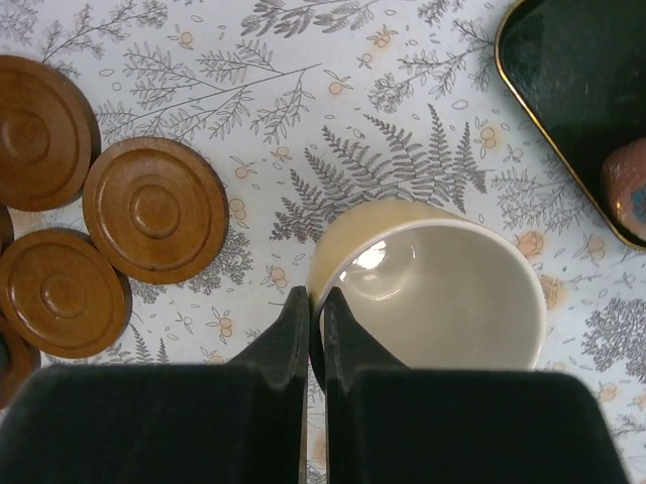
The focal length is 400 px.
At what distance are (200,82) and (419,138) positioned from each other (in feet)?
0.51

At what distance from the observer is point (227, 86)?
27.2cm

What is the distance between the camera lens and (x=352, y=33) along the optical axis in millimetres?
256

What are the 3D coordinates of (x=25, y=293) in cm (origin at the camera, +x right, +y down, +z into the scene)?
(-24.1, 3.8, 31.7)

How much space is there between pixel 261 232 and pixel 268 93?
0.321 feet

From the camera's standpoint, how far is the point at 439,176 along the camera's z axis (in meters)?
0.27

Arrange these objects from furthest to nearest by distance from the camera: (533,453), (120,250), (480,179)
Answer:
(120,250), (480,179), (533,453)

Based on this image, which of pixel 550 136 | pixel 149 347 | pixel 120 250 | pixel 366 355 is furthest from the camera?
pixel 149 347

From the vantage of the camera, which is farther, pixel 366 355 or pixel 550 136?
pixel 550 136

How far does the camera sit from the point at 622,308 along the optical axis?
28.2cm

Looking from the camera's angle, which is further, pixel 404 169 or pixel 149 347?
pixel 149 347

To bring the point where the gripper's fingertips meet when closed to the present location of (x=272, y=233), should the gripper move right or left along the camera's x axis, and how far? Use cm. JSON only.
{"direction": "left", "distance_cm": 3.7}

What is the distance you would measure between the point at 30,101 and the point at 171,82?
10.1cm

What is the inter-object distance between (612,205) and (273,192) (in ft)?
0.72

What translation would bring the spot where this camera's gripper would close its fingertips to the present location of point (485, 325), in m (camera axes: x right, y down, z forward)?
(0.067, 0.013, 0.011)

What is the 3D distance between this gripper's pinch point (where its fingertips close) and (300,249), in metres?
0.15

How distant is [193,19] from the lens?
0.865 ft

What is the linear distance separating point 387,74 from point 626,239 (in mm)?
185

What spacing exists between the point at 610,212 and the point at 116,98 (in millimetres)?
341

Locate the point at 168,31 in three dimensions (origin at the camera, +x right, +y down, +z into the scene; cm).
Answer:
(-10.6, -14.6, 26.7)

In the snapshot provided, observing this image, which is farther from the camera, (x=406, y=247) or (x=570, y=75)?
(x=570, y=75)

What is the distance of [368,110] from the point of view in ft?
0.88

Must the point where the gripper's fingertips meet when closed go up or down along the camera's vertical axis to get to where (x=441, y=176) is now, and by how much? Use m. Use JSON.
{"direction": "up", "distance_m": 0.067}

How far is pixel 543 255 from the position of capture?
0.28 meters

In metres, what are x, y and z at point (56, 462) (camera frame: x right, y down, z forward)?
(-0.020, 0.016, 0.030)

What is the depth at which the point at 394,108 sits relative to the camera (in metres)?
0.27

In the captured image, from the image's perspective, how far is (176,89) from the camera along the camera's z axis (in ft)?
0.91
